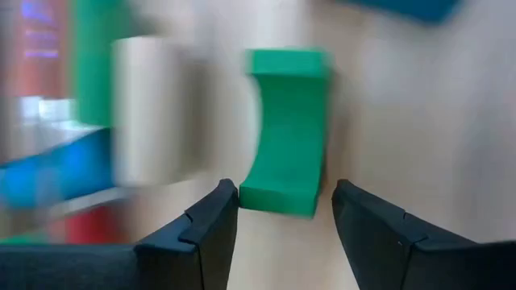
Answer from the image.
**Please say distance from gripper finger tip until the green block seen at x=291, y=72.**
About 4.8 centimetres.

